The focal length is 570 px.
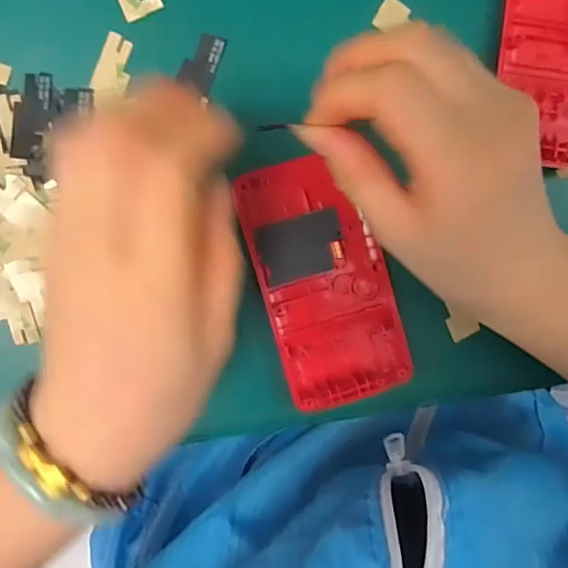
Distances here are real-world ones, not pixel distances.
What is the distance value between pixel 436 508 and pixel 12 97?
0.255 meters

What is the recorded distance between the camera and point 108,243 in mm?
173

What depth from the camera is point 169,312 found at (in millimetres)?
180

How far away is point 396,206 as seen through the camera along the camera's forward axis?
0.690 feet

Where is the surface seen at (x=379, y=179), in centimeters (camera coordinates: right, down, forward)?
(3.4, -3.8, 20.9)

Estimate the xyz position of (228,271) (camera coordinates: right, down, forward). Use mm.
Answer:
(-20, -5, 205)

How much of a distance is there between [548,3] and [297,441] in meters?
0.268

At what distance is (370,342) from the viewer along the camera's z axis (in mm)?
289

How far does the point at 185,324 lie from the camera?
187mm

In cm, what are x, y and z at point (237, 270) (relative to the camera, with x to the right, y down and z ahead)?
(-1.7, -0.5, 21.0)

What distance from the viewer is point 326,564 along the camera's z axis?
0.762ft

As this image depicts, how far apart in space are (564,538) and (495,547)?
0.144ft

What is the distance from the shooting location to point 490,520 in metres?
0.243

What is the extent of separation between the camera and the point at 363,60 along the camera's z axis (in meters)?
0.192

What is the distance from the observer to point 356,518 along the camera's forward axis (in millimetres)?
242
